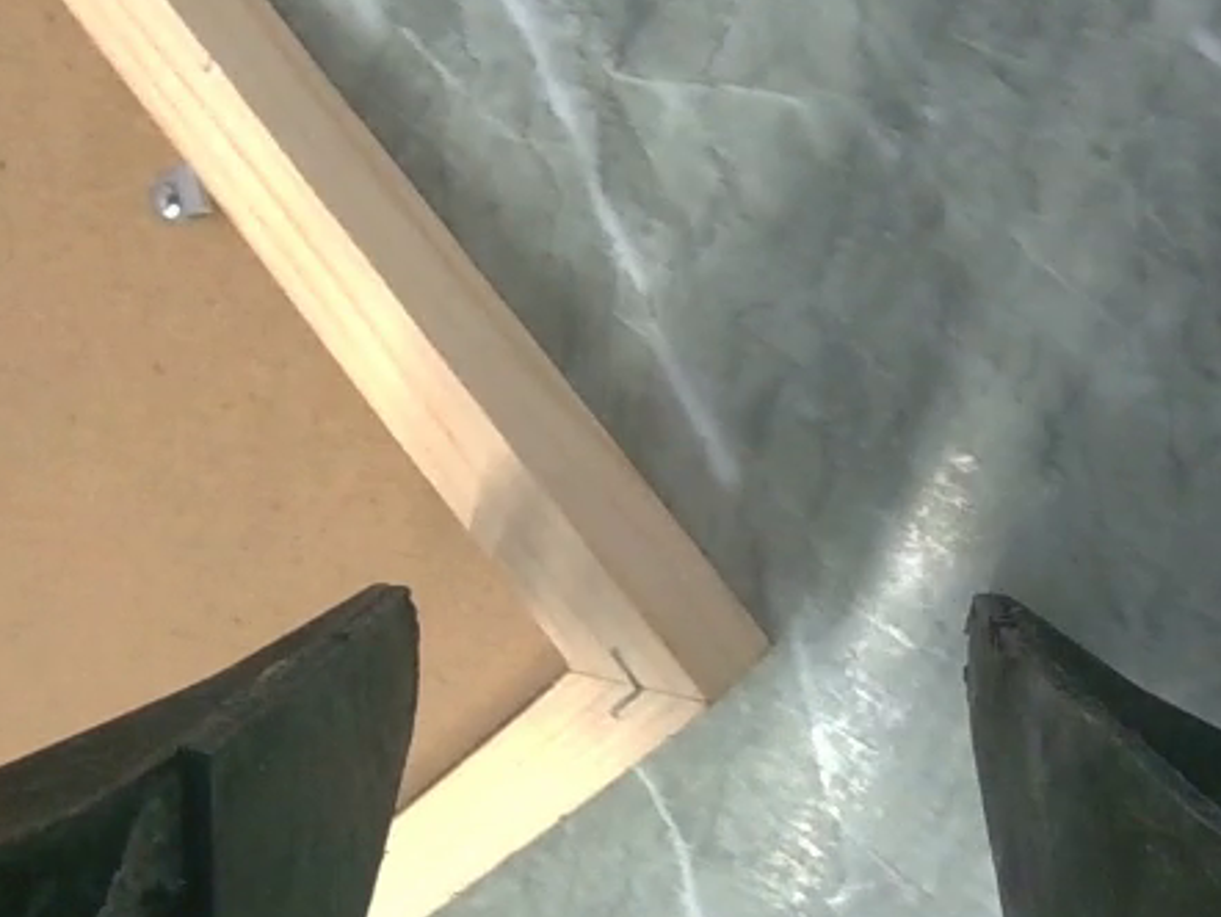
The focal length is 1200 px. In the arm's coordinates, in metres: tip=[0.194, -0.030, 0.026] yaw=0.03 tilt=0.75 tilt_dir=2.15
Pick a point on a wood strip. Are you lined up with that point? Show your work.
Wood strip: at (465, 388)
Where the gripper would land if it went straight down: (732, 583)
Error right in the picture ≈ -0.031 m
Error up in the picture ≈ 0.027 m
Picture right, in the arm's axes = (cos(yaw), sin(yaw)) = (cos(0.03), sin(0.03)) = (1.000, 0.030)
Picture up, in the arm's axes = (-sin(yaw), cos(yaw)) = (-0.030, 1.000)
Move = error right × picture right + error up × picture up = -0.031 × (1.000, 0.030) + 0.027 × (-0.030, 1.000) = (-0.032, 0.026) m
Target = tip + move = (0.194, -0.030) + (-0.032, 0.026) = (0.162, -0.004) m
Length of the move = √((-0.032)² + 0.026²) = 0.041 m
Lined up (within 0.02 m)? 0.041 ≥ 0.02, so no
